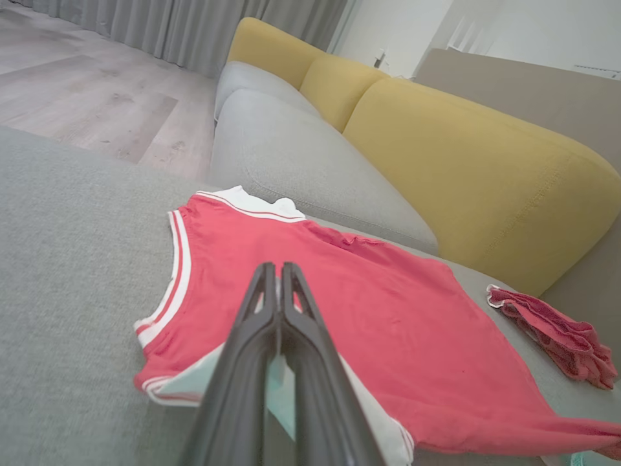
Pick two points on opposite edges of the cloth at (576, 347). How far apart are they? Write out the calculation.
Physical size ≈ 17.0 cm
Edges: (515, 292), (613, 381)
Size in the image = √((613 - 515)² + (381 - 292)²) = 132 px
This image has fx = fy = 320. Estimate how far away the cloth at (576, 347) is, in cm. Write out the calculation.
Distance = focal length × physical size / size in the image = 320 × 17.0 / 132 = 41.2 cm
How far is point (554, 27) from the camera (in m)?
1.285
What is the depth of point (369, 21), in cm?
244.9
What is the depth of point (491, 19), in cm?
158.6
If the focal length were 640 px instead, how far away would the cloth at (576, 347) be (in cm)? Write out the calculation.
Distance = focal length × physical size / size in the image = 640 × 17.0 / 132 = 82.4 cm
